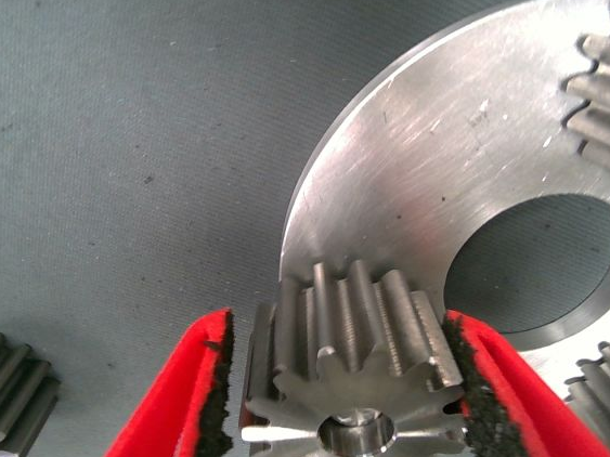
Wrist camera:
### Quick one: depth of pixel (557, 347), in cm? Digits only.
12.0

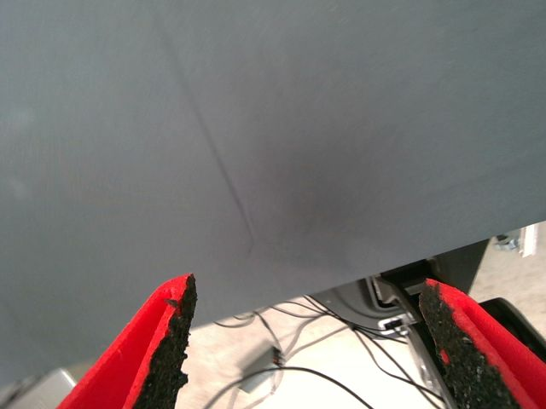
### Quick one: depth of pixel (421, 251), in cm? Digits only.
31.4

